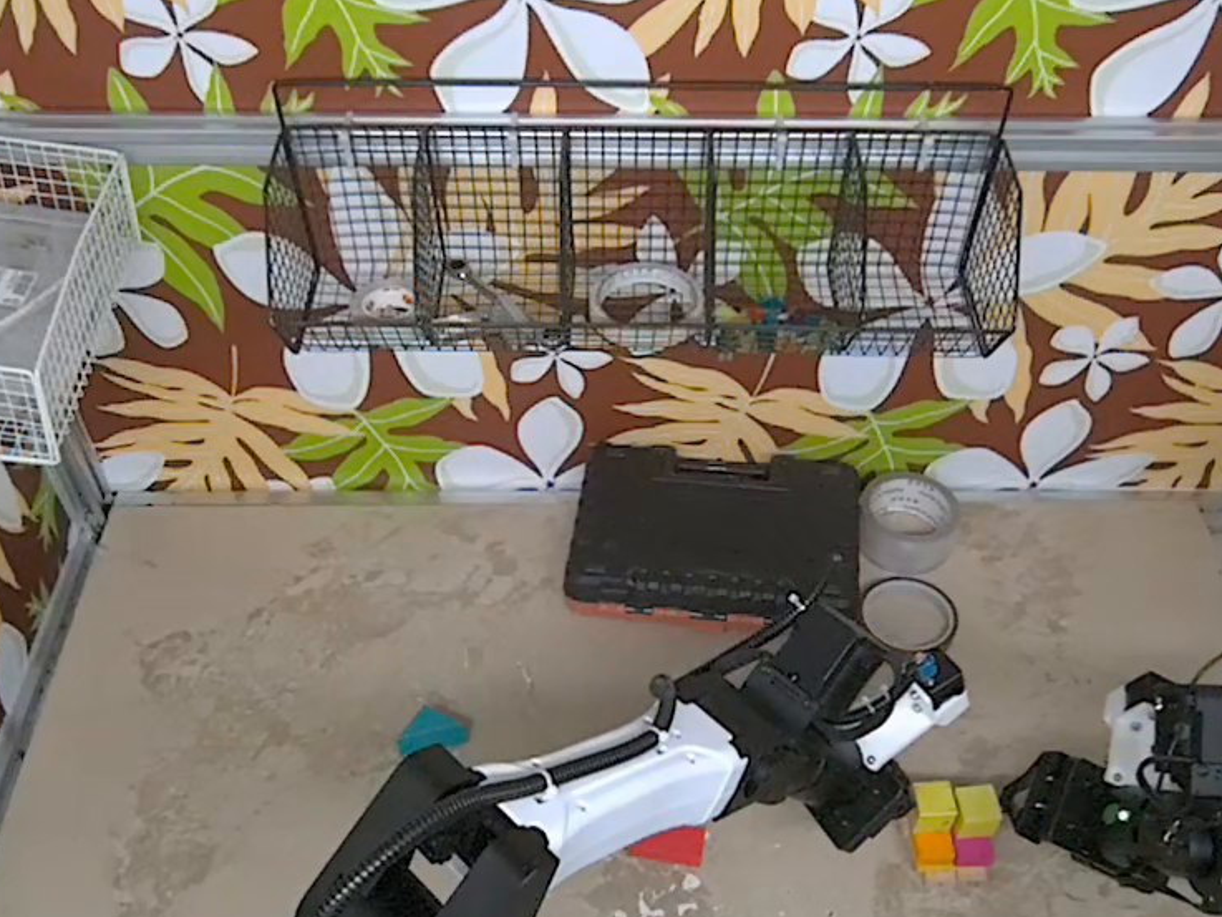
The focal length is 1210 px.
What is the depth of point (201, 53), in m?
0.910
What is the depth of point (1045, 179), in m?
0.995
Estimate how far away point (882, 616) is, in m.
1.127
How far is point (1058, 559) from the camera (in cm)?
118.7
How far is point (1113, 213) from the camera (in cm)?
101.5
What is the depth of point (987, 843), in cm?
94.1
